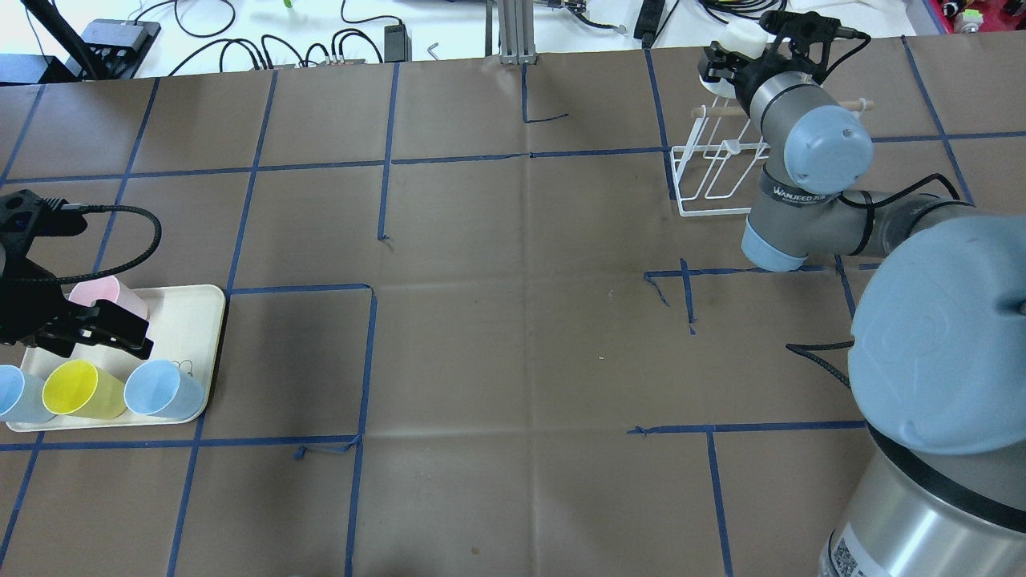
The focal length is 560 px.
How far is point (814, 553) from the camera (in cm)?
71.0
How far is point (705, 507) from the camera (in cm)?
73.6
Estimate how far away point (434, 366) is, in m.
0.834
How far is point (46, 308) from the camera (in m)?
0.500
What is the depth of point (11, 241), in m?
0.476
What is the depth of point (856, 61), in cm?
103.1
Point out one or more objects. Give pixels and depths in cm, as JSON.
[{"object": "black power adapter", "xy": [397, 46], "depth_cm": 119.3}, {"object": "aluminium frame post", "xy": [515, 18], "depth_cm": 97.5}]
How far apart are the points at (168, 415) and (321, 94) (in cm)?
63.2
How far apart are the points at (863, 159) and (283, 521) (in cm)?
81.3
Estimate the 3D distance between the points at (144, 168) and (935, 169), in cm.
138.5
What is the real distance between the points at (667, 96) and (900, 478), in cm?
83.8
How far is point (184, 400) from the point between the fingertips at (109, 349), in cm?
18.5
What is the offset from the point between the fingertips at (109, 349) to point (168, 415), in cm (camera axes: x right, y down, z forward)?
-4.6, 11.3, 18.0
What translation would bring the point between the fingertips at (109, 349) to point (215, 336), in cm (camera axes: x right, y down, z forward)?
-2.0, 0.8, 25.4
